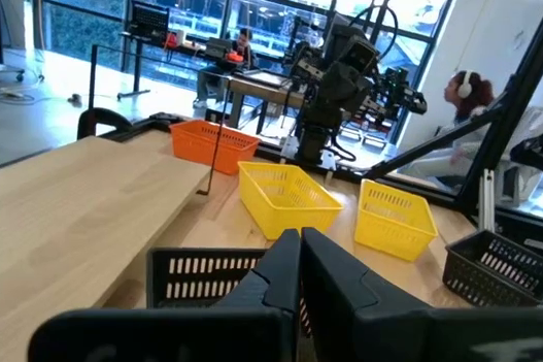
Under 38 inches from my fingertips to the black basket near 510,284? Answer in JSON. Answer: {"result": true}
